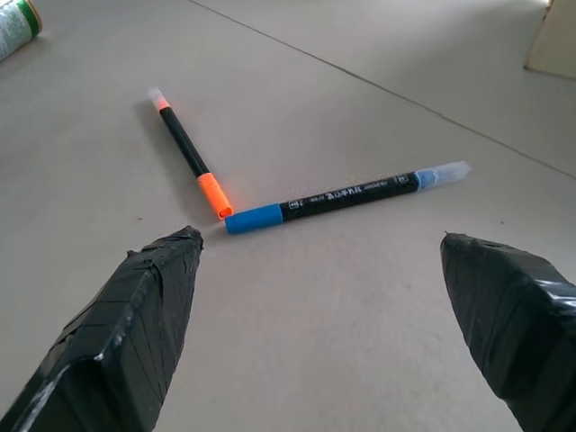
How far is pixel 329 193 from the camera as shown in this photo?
19.5 centimetres

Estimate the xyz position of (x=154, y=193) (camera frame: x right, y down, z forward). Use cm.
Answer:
(-7.8, -1.4, 21.4)

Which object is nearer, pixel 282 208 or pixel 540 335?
pixel 540 335

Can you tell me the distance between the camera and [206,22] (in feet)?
1.108

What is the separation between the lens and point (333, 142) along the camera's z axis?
8.87 inches

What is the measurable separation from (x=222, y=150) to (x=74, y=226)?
0.099 metres

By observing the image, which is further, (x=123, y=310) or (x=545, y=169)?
(x=545, y=169)

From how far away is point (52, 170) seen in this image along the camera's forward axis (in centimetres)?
23.3

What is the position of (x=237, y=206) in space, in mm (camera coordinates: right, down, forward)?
(-26, -5, 201)

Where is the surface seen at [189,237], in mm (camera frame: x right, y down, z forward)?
(-25, 6, 94)

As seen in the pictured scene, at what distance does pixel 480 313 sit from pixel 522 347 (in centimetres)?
1.4

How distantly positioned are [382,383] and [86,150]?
0.231 m

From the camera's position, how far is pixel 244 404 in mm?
142

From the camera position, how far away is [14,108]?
27.7 cm

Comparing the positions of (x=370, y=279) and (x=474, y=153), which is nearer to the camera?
(x=370, y=279)

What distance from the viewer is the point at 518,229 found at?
180 millimetres

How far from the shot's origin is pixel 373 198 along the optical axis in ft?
0.638

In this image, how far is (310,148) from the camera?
0.224 metres

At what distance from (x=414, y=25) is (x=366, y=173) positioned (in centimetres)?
18.0

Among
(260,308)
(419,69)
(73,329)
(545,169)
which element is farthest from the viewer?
(419,69)

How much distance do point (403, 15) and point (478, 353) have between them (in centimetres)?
32.2

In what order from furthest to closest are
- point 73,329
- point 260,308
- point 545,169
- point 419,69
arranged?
point 419,69 > point 545,169 > point 260,308 > point 73,329
